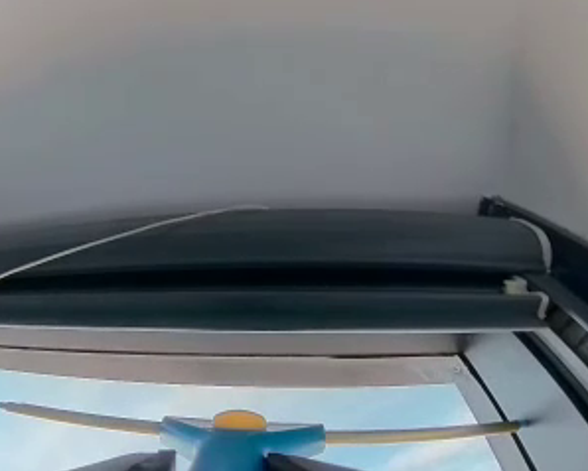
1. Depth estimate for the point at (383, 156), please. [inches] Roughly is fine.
10 inches.
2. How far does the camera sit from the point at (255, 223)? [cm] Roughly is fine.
18 centimetres.
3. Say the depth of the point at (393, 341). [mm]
216 millimetres.
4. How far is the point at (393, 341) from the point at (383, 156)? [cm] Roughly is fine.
15 centimetres.
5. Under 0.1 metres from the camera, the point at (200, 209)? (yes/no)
No.
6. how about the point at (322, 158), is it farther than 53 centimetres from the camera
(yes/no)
No.
